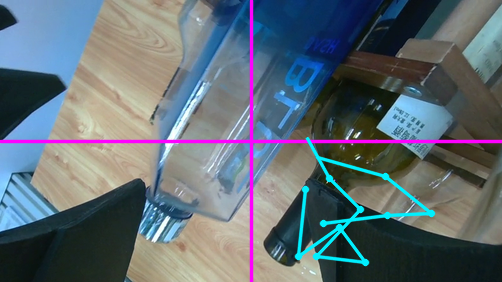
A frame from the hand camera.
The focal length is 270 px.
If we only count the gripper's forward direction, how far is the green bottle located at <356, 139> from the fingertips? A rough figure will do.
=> The axial distance from the jaws to the green bottle located at <356, 139> is 3cm.
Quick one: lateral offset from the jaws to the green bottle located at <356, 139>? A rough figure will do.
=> The lateral move that lines the hand up with the green bottle located at <356, 139> is 8cm to the right.
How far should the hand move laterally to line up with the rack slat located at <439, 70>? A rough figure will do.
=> The TCP must translate sideways to align with the rack slat located at <439, 70>, by 8cm to the right.
